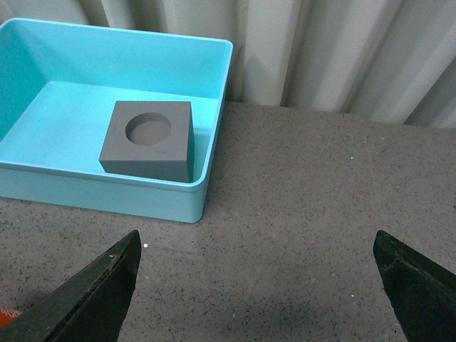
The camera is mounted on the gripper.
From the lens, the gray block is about 32 cm away.
